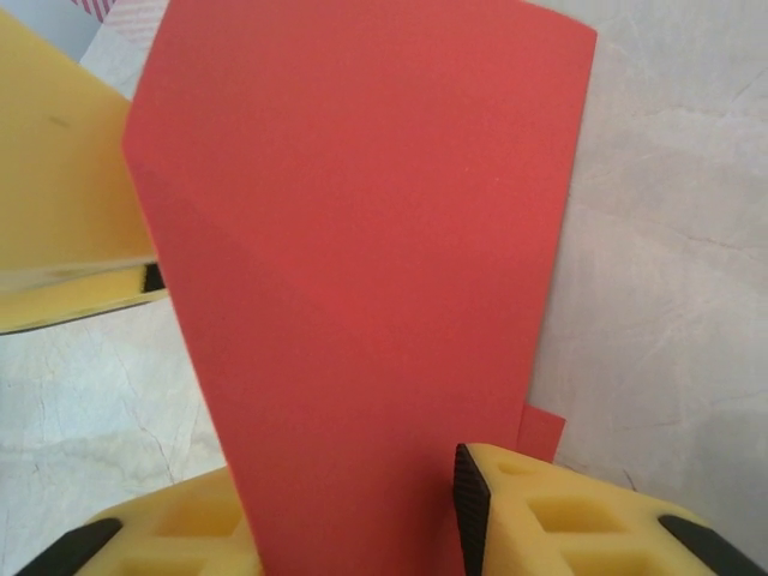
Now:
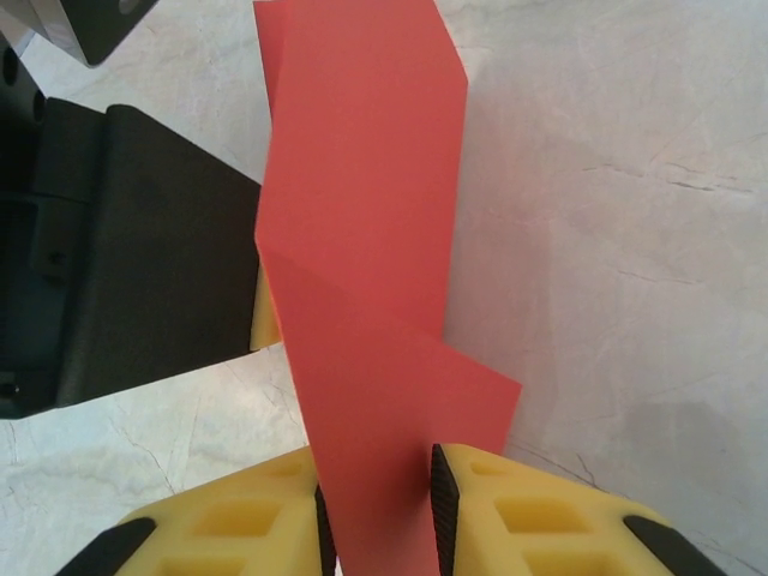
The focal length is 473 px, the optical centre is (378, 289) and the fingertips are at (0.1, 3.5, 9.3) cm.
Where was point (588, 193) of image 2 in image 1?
[650, 141]
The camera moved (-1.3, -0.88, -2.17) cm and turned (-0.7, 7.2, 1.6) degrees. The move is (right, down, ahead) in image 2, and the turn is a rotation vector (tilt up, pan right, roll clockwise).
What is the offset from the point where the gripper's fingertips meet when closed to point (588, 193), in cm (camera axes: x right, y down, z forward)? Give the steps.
Match in image 1: (650, 141)
Lens distortion: small
Without the rotation = (650, 141) rotated by (0.7, -7.2, -1.6) degrees = (573, 137)
Shift in y = 137 - 193 = -56 px
Pixels from centre = 137 - 289 = -152 px
Depth = (focal length × move down - pixels from centre × move ahead) / shift = (473 × (-0.88) - (-152) × (-2.17)) / (-56) = (-416.24 - 329.84) / (-56) = -746.08 / (-56) = 13.3 cm
Right of the camera = (x - centre x) × depth / focal length = (588 - 378) × 13.3 / 473 = 5.9 cm
Down from the camera = (y - centre y) × depth / focal length = (193 - 289) × 13.3 / 473 = -2.7 cm
From the fingertips = (right, down, depth) - fingertips = (5.9, -2.7, 13.3) - (0.1, 3.5, 9.3) = (5.8, -6.2, 4.0) cm
Would closing now pinch that exact spot? no
